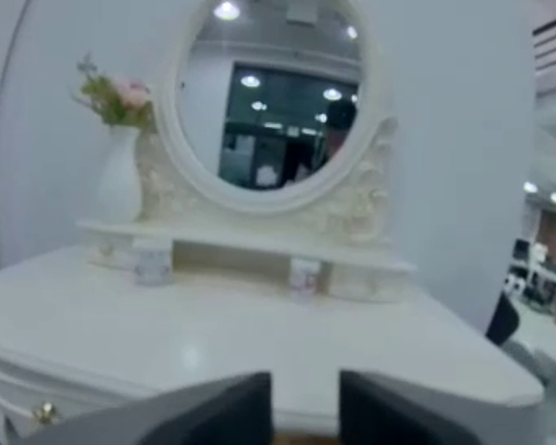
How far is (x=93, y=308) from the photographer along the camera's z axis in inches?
12.35

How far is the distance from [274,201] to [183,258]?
23.8cm

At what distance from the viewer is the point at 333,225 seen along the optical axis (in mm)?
558

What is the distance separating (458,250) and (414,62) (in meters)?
0.55

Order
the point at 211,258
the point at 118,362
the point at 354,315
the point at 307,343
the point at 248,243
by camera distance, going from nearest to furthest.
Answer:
the point at 118,362 < the point at 307,343 < the point at 354,315 < the point at 248,243 < the point at 211,258

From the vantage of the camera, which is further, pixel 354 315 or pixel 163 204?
pixel 163 204

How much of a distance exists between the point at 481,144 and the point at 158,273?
2.911 ft

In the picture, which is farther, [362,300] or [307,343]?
[362,300]

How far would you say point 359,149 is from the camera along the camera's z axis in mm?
529

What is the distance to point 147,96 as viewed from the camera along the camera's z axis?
0.49m

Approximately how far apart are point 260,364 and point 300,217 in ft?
1.17

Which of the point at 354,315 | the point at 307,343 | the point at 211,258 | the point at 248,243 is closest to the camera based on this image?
the point at 307,343

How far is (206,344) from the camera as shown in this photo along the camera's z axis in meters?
0.28

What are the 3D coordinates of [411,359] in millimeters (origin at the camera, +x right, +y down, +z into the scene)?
(187, 191, 283)

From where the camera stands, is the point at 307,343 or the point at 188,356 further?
the point at 307,343

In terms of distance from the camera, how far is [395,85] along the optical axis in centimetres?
56.2

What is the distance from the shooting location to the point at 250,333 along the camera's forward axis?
0.32 metres

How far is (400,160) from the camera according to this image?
58.6cm

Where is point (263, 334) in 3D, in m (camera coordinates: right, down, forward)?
(-0.022, 0.157, 0.321)

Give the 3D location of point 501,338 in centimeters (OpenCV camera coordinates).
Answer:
(81.0, 40.6, 62.5)

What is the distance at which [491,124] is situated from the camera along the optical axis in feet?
1.88

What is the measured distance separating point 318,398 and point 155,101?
64.7cm

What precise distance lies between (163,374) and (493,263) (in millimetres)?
916
